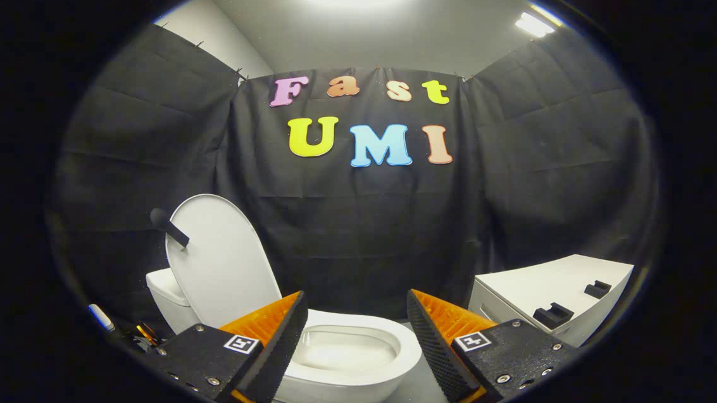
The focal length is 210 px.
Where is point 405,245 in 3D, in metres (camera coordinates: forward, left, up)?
(1.187, -0.279, -0.301)

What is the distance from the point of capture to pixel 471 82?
3.845 feet

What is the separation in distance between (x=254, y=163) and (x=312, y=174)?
390 mm

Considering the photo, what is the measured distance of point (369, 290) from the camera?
3.852 feet

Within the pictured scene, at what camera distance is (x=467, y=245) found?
1.16 metres

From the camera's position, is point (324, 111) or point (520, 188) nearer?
point (520, 188)

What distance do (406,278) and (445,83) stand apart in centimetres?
162.2

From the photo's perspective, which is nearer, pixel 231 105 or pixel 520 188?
pixel 520 188

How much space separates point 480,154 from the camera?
1.16 meters

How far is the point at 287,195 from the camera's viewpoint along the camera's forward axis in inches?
45.74

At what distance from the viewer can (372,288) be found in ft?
3.86

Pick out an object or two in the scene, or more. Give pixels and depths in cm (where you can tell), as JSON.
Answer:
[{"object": "dark handle", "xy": [168, 227]}, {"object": "tank", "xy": [166, 296]}, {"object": "white cabinet", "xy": [551, 300]}, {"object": "white toilet bowl", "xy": [349, 356], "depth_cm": 40.4}, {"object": "toilet lid", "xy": [222, 266]}]

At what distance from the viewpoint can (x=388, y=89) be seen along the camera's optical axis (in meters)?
1.22

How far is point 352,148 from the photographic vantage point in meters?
1.19

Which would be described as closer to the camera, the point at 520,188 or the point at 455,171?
the point at 520,188

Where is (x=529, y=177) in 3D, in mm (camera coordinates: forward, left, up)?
(838, -927, 158)

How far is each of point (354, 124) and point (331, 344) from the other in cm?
125.7

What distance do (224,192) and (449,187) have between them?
1.41 metres
